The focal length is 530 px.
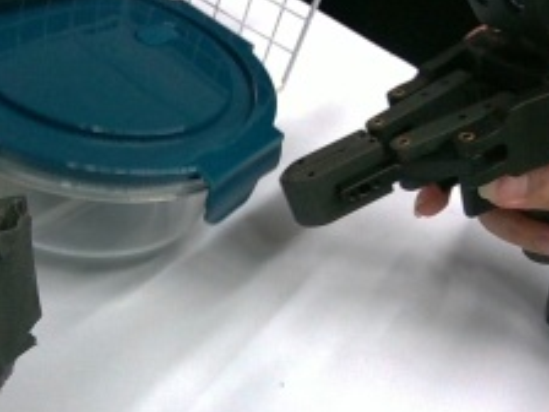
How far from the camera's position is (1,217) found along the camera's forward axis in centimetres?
7.7

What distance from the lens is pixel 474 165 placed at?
19.4cm

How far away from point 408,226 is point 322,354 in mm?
125

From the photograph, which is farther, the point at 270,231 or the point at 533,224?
the point at 270,231

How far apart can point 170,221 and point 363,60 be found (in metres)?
0.357

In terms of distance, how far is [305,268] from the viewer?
0.284 m

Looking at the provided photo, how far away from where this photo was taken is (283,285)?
0.887 feet

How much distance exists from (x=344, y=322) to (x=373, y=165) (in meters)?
0.095

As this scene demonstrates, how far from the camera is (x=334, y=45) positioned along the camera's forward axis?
510 millimetres

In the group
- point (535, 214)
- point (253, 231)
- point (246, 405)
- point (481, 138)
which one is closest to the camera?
point (481, 138)

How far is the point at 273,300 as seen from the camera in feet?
0.857

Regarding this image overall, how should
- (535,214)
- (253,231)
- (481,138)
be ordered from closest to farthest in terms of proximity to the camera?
(481,138)
(535,214)
(253,231)

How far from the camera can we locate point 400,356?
263 millimetres

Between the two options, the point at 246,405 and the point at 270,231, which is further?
the point at 270,231

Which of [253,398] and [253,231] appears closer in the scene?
[253,398]

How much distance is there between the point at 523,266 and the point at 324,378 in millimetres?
185

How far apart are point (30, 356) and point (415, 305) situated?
194 mm

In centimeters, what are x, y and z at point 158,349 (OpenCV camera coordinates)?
(-4.9, 6.0, 22.0)

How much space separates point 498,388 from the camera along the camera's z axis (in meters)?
0.271

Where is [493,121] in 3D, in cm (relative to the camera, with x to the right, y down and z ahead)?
(7.7, -3.0, 19.2)

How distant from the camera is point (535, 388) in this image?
27.9 cm

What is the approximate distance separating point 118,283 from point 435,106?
15.6cm

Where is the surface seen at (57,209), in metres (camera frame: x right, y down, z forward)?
(-0.077, 0.001, 0.183)
